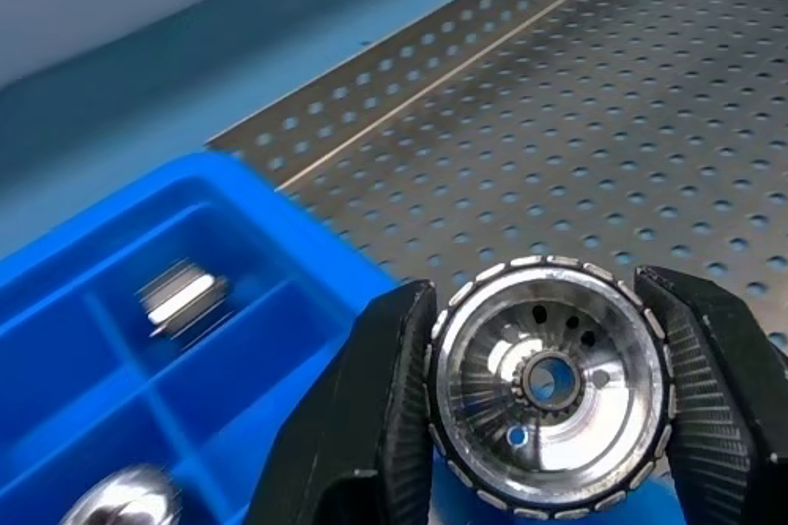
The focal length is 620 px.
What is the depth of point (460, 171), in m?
0.295
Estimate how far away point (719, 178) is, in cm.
26.4
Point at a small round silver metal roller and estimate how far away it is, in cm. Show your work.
Position in the image: (550, 394)
Endpoints: (550, 257), (550, 516)
Size in the image = 516 - 257 = 259 px
Real size ≈ 3.8 cm
Depth = focal length × real size / size in the image = 620 × 3.8 / 259 = 9.1 cm
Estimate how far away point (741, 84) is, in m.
0.310
